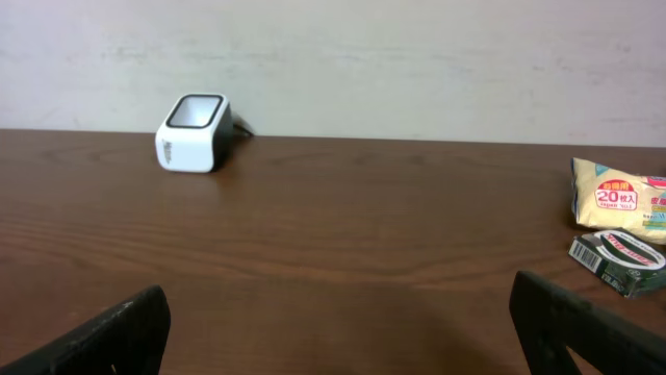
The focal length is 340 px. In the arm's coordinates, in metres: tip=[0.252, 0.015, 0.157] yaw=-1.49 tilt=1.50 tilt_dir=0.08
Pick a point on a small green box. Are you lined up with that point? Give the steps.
Small green box: at (625, 260)
Where the gripper would land if lowered straight down: below the image
Error right in the image ~ 0.276 m
Error up in the image ~ 0.176 m
Image right, in the arm's axes = (cos(yaw), sin(yaw)) = (cos(-1.49), sin(-1.49)) = (0.081, -0.997)
Image up, in the arm's axes = (-sin(yaw), cos(yaw)) = (0.997, 0.081)
Move = error right * image right + error up * image up = 0.276 * (0.081, -0.997) + 0.176 * (0.997, 0.081) = (0.198, -0.261) m
Goal = tip + move = (0.252, 0.015) + (0.198, -0.261) = (0.450, -0.246) m
Distance to move = sqrt(0.198**2 + (-0.261)**2) = 0.328 m
Lined up (within 0.02 m)? 0.328 >= 0.02, so no
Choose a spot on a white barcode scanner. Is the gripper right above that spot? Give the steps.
White barcode scanner: at (195, 131)
Where the gripper would land if lowered straight down: below the image
Error right in the image ~ -0.196 m
Error up in the image ~ 0.394 m
Image right, in the arm's axes = (cos(yaw), sin(yaw)) = (cos(-1.49), sin(-1.49)) = (0.081, -0.997)
Image up, in the arm's axes = (-sin(yaw), cos(yaw)) = (0.997, 0.081)
Move = error right * image right + error up * image up = -0.196 * (0.081, -0.997) + 0.394 * (0.997, 0.081) = (0.377, 0.227) m
Goal = tip + move = (0.252, 0.015) + (0.377, 0.227) = (0.629, 0.242) m
Distance to move = sqrt(0.377**2 + 0.227**2) = 0.440 m
Lined up (within 0.02 m)? 0.440 >= 0.02, so no
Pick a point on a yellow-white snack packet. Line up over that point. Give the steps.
Yellow-white snack packet: at (618, 197)
Where the gripper would land if lowered straight down: below the image
Error right in the image ~ 0.317 m
Error up in the image ~ 0.253 m
Image right, in the arm's axes = (cos(yaw), sin(yaw)) = (cos(-1.49), sin(-1.49)) = (0.081, -0.997)
Image up, in the arm's axes = (-sin(yaw), cos(yaw)) = (0.997, 0.081)
Move = error right * image right + error up * image up = 0.317 * (0.081, -0.997) + 0.253 * (0.997, 0.081) = (0.278, -0.296) m
Goal = tip + move = (0.252, 0.015) + (0.278, -0.296) = (0.530, -0.281) m
Distance to move = sqrt(0.278**2 + (-0.296)**2) = 0.406 m
Lined up already (within 0.02 m)? 0.406 >= 0.02, so no
